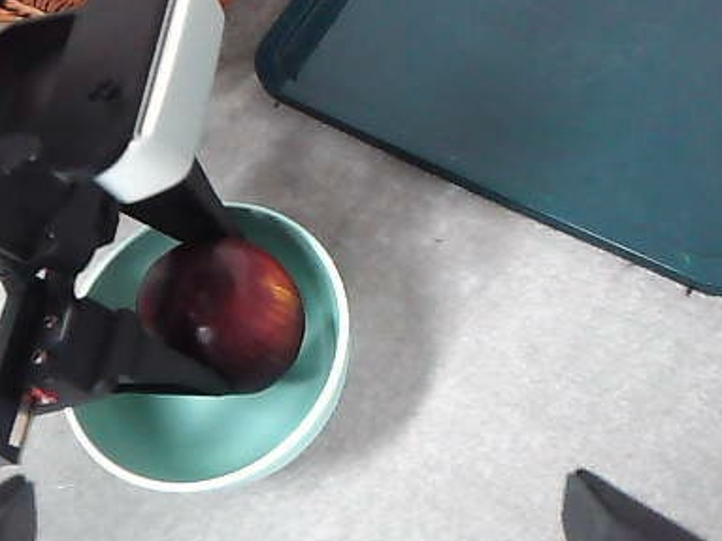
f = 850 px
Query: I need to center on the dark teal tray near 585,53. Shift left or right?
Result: right
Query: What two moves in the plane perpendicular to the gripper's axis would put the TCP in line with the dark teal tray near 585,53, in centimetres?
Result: right 13.1, up 3.4
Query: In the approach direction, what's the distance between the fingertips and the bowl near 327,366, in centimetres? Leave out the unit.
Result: 19.6
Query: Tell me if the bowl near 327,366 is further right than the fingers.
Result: Yes.
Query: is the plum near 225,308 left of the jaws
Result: Yes.
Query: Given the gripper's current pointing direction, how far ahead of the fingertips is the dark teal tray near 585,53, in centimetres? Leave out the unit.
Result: 30.2
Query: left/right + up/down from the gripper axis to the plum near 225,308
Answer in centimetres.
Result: left 2.6, down 3.9
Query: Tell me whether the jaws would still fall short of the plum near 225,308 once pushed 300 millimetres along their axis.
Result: No.
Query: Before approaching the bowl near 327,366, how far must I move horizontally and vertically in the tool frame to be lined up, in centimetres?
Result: right 1.0, down 7.5
